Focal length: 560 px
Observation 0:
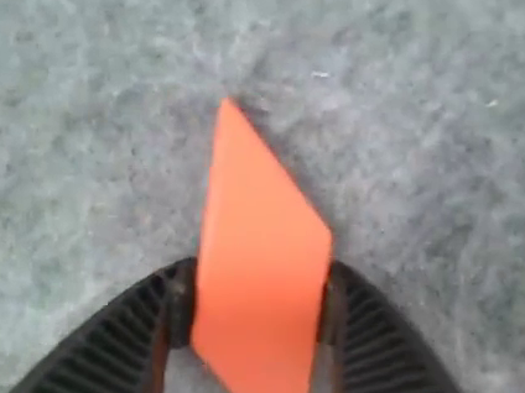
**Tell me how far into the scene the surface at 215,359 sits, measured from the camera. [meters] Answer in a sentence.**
The surface at 215,359 has a depth from the camera of 0.113 m.

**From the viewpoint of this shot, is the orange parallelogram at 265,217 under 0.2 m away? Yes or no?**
yes

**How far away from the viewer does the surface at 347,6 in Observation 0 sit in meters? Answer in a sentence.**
By my estimate, the surface at 347,6 in Observation 0 is 0.114 m from the camera.

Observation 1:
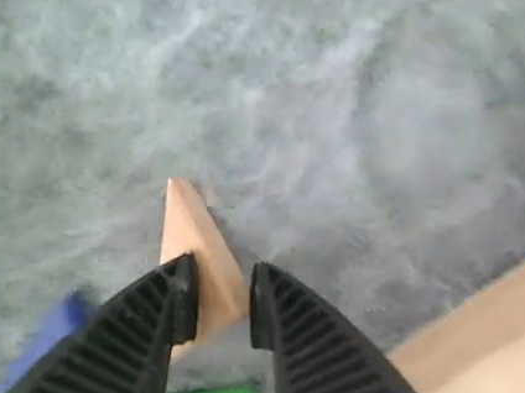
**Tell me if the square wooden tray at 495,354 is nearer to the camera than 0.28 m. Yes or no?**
yes

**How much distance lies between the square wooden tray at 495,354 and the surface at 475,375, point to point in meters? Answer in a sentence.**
The real-world distance between the square wooden tray at 495,354 and the surface at 475,375 is approximately 0.008 m.

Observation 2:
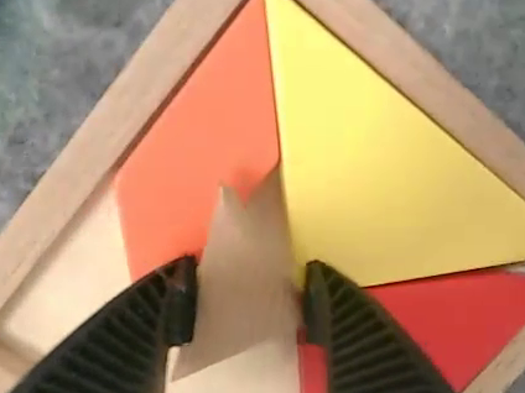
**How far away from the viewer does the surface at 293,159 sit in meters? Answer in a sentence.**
Seen from the camera, the surface at 293,159 lies at a depth of 0.122 m.

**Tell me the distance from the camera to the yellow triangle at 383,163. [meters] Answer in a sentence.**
The yellow triangle at 383,163 appears at a camera distance of 0.125 m.

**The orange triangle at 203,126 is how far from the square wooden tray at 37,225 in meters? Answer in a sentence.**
A straight line from the square wooden tray at 37,225 to the orange triangle at 203,126 would be 0.042 m long.

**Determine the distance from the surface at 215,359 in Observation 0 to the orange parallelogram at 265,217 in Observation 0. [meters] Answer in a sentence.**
The distance separating the surface at 215,359 in Observation 0 and the orange parallelogram at 265,217 in Observation 0 is roughly 0.031 m.

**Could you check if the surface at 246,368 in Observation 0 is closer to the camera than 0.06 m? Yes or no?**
no

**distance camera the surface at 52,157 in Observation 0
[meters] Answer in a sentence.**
The distance from the camera to the surface at 52,157 in Observation 0 is 0.116 m.

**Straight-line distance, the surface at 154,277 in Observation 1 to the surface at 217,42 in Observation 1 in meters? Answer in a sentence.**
The segment joining the surface at 154,277 in Observation 1 and the surface at 217,42 in Observation 1 has a length of 0.052 m.

